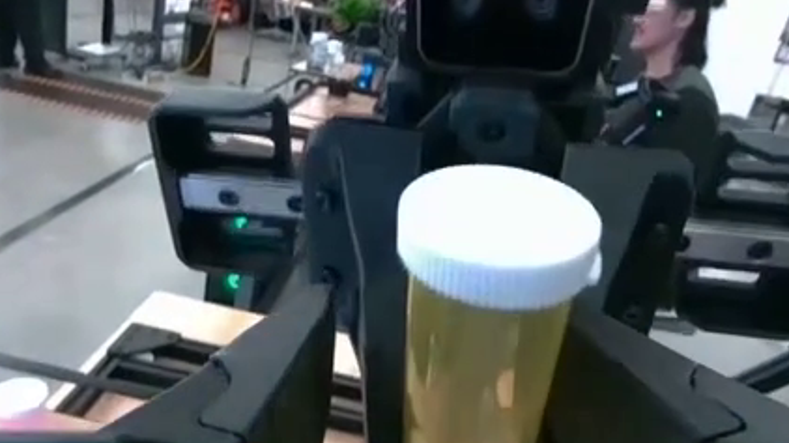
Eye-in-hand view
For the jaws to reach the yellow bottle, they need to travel 0.6 centimeters right, 2.2 centimeters up and 1.6 centimeters back.
